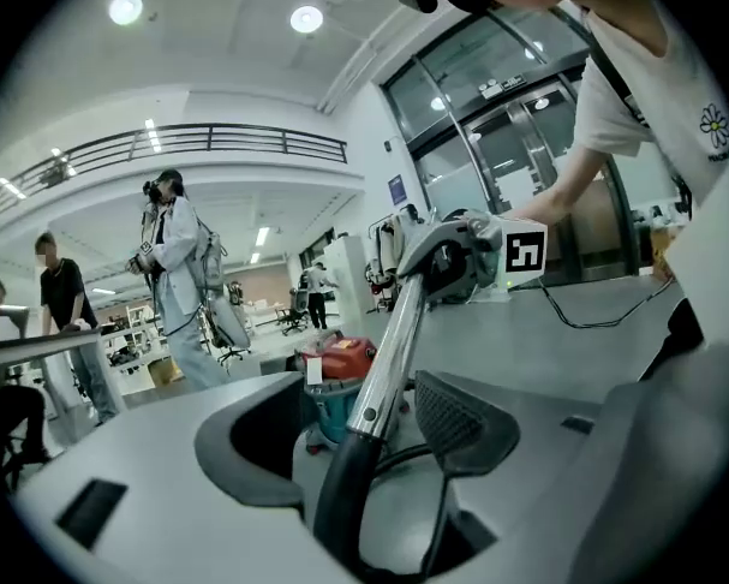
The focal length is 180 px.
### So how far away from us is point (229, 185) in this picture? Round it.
Roughly 2.0 meters from the viewpoint.

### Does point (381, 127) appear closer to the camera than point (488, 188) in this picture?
No

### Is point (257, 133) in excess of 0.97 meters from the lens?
Yes

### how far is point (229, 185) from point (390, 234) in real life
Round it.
Estimated: 2.5 meters.

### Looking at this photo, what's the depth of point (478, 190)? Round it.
That's 2.2 meters.

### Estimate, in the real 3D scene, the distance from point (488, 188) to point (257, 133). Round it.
roughly 3.8 meters

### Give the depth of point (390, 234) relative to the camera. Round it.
Close to 2.7 meters.

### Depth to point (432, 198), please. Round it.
I'd say 2.8 meters.

